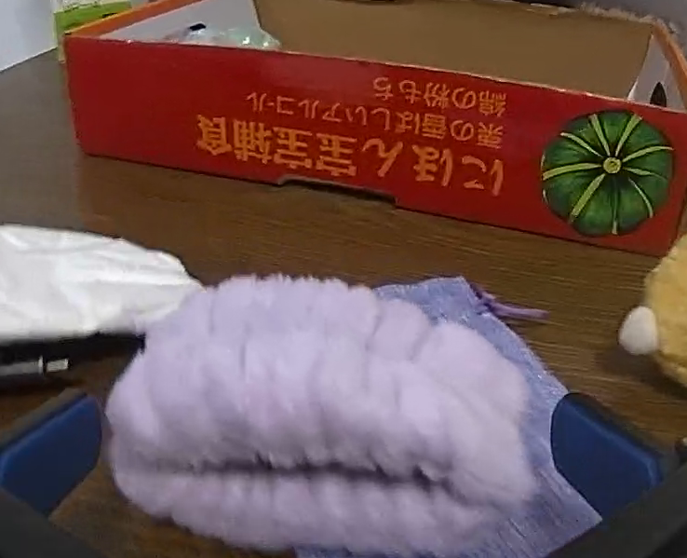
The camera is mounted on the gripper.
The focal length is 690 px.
Question: Find the distance between the spot at (x=437, y=367) and the camera. (Unit: centimetres)
Answer: 16

Question: Compute the depth of the spot at (x=571, y=371) in camera coordinates. (Unit: centimetres)
Answer: 23

Question: When you look at this picture and think about how far things are from the camera, which would you say is nearer, the spot at (x=186, y=522) or the spot at (x=534, y=373)?
Answer: spot at (x=186, y=522)

Question: How far is the spot at (x=430, y=101) from where the picture was taken (centimetres)?
Answer: 30

